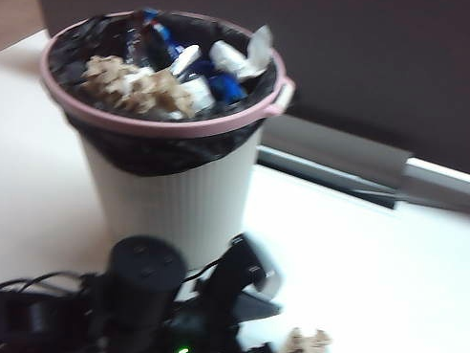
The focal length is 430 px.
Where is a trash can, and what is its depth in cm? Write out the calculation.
Location: (172, 179)
Endpoints: (48, 90), (252, 167)
Apparent span = √((252 - 48)² + (167 - 90)²) = 218 px
Physical span ≈ 22.4 cm
Distance from the camera = focal length · physical span / apparent span = 430 · 22.4 / 218 = 44.2 cm
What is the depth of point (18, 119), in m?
0.79
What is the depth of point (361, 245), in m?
0.65
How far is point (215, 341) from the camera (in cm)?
39.6
